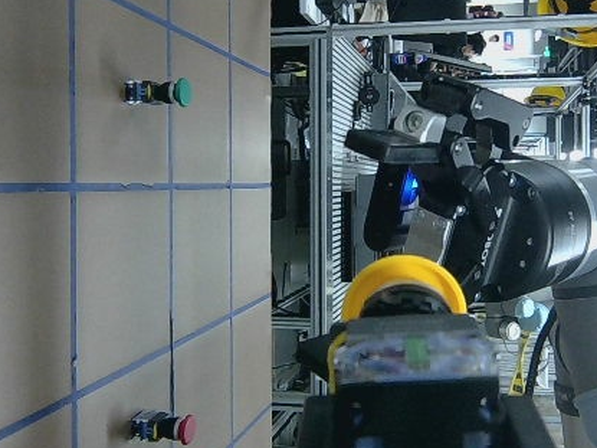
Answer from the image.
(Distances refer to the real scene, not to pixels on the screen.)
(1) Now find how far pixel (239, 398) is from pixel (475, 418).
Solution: about 1230 millimeters
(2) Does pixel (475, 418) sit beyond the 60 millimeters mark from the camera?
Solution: yes
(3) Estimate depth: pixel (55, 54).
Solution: about 753 millimeters
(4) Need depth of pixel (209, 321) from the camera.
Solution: about 1175 millimeters
